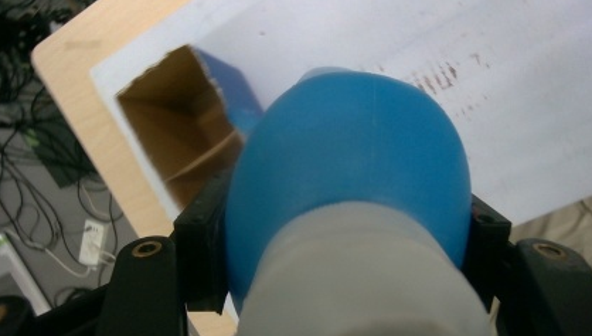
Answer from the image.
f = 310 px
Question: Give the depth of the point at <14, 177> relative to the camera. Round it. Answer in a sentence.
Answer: From the lens, the point at <14, 177> is about 1.39m away.

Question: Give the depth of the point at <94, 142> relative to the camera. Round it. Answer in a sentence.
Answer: From the lens, the point at <94, 142> is about 0.53m away.

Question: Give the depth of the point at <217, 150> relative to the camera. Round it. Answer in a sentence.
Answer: From the lens, the point at <217, 150> is about 0.30m away.

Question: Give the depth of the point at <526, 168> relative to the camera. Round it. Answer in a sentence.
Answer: From the lens, the point at <526, 168> is about 0.42m away.

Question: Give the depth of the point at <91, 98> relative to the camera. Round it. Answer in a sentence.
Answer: From the lens, the point at <91, 98> is about 0.52m away.

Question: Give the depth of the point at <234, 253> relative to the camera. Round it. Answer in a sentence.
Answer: From the lens, the point at <234, 253> is about 0.08m away.

